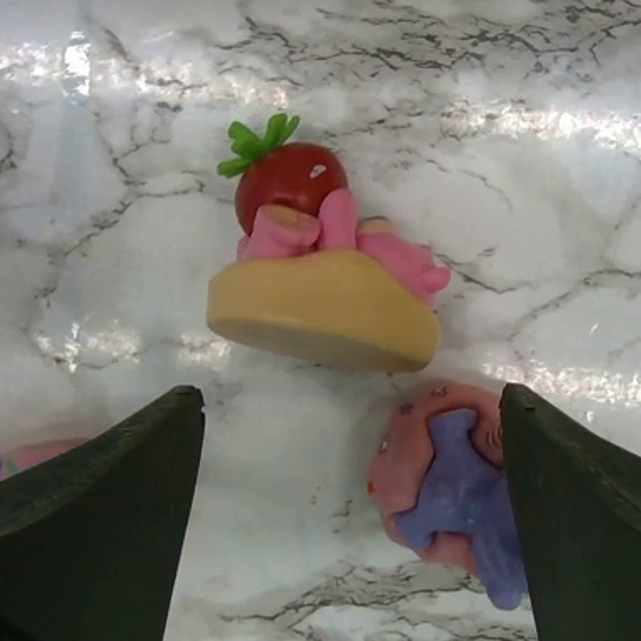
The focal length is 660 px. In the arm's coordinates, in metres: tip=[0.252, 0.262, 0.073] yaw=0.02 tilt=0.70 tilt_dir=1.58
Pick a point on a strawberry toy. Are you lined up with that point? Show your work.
Strawberry toy: at (292, 175)
Spot straight below the gripper: (351, 375)
Error right in the image ~ -0.014 m
Error up in the image ~ 0.051 m
Image right, in the arm's axes = (cos(yaw), sin(yaw)) = (cos(0.02), sin(0.02)) = (1.000, 0.020)
Image up, in the arm's axes = (-sin(yaw), cos(yaw)) = (-0.020, 1.000)
Move = error right * image right + error up * image up = -0.014 * (1.000, 0.020) + 0.051 * (-0.020, 1.000) = (-0.015, 0.051) m
Target = tip + move = (0.252, 0.262) + (-0.015, 0.051) = (0.237, 0.313) m
Distance to move = sqrt((-0.015)**2 + 0.051**2) = 0.053 m
Lined up (within 0.02 m)? 0.053 >= 0.02, so no
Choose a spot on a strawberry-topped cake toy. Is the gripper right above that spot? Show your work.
Strawberry-topped cake toy: at (325, 287)
Spot straight below the gripper: (351, 375)
Error right in the image ~ -0.005 m
Error up in the image ~ 0.025 m
Image right, in the arm's axes = (cos(yaw), sin(yaw)) = (cos(0.02), sin(0.02)) = (1.000, 0.020)
Image up, in the arm's axes = (-sin(yaw), cos(yaw)) = (-0.020, 1.000)
Move = error right * image right + error up * image up = -0.005 * (1.000, 0.020) + 0.025 * (-0.020, 1.000) = (-0.005, 0.025) m
Target = tip + move = (0.252, 0.262) + (-0.005, 0.025) = (0.247, 0.287) m
Distance to move = sqrt((-0.005)**2 + 0.025**2) = 0.025 m
Lined up (within 0.02 m)? 0.025 >= 0.02, so no
